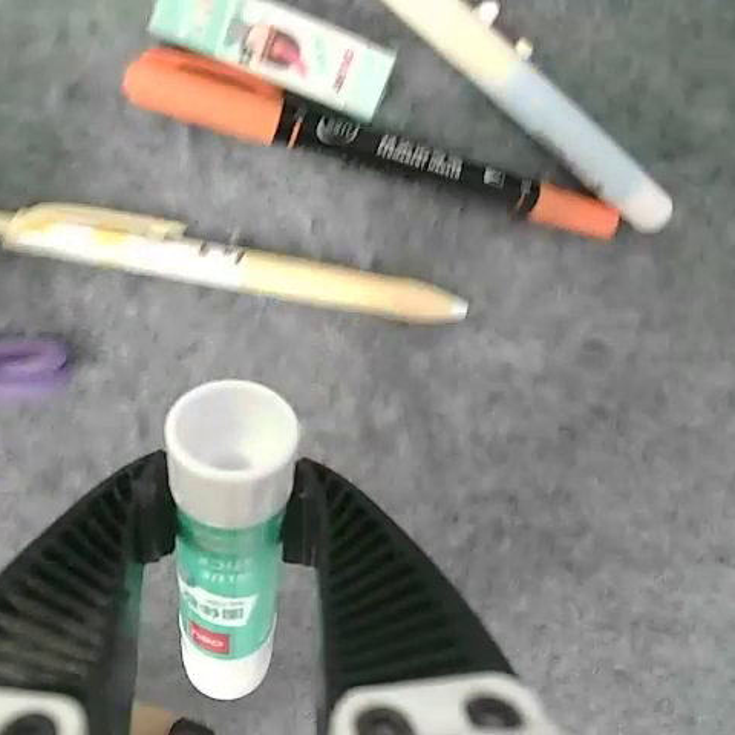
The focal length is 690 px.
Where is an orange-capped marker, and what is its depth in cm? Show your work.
Pixel: (205, 92)
Edges: (127, 67), (614, 229)
Size in pixels = √((614 - 127)² + (229 - 67)²) = 513 px
True size ≈ 14.6 cm
Depth = focal length · true size / size in pixels = 690 · 14.6 / 513 = 19.6 cm
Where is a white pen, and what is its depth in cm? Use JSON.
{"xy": [457, 31], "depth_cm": 18.1}
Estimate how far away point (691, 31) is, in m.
0.19
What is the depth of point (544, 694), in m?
0.27
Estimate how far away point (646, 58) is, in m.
0.19
